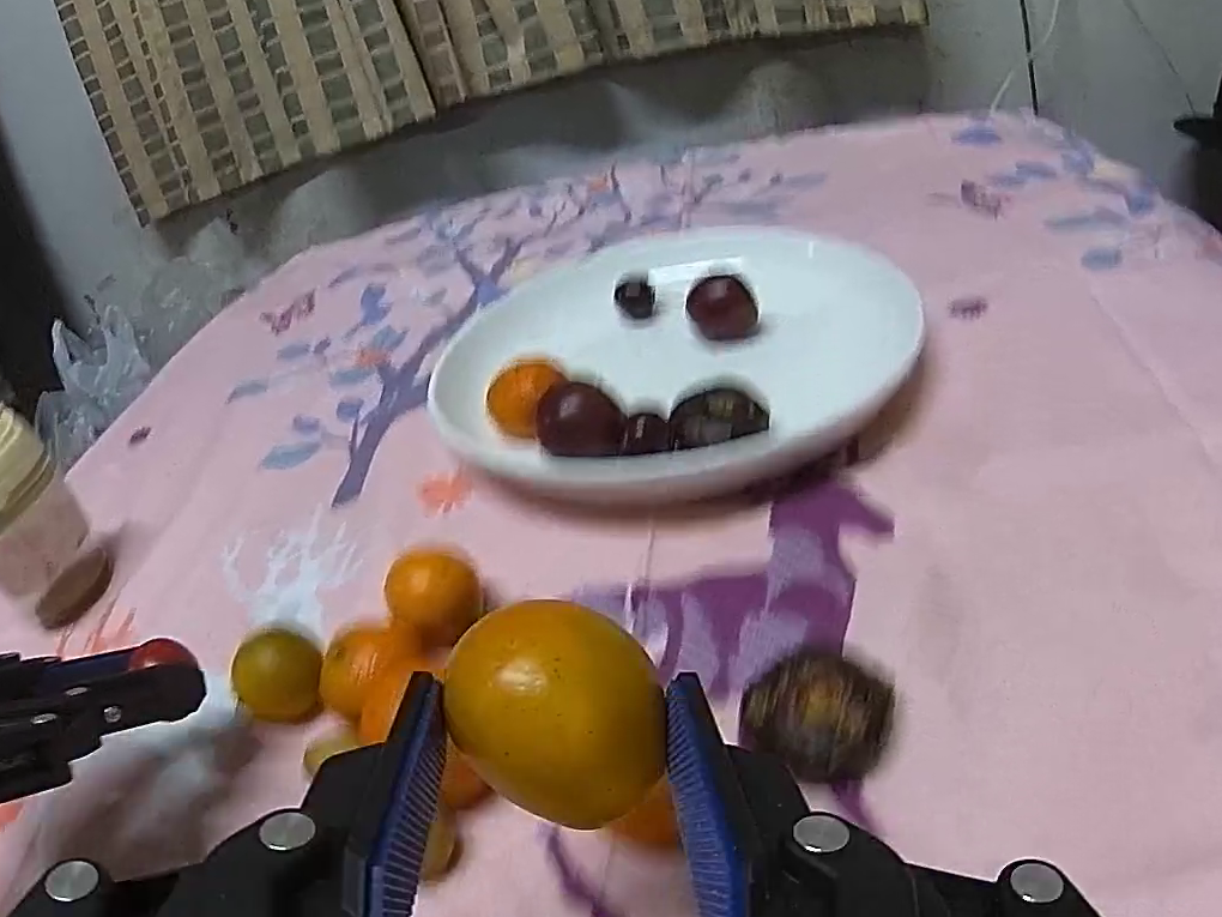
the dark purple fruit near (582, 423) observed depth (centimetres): 31.3
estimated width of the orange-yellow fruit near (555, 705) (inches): 1.7
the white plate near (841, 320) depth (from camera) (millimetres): 370
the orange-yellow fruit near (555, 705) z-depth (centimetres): 11.6
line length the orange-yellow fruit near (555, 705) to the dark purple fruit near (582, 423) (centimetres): 20.9
